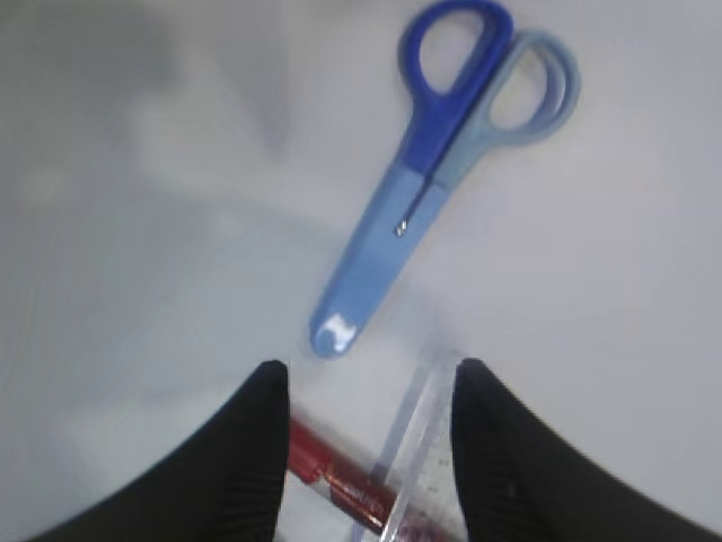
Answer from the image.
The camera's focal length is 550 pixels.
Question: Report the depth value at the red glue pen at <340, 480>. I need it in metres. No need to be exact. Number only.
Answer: 0.19

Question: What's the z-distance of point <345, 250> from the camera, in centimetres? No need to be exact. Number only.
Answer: 18

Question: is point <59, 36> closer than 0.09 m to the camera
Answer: Nope.

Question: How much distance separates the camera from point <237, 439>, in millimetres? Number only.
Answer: 86

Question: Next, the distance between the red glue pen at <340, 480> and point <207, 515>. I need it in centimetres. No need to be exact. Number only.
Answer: 13

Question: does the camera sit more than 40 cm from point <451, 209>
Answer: Nope.

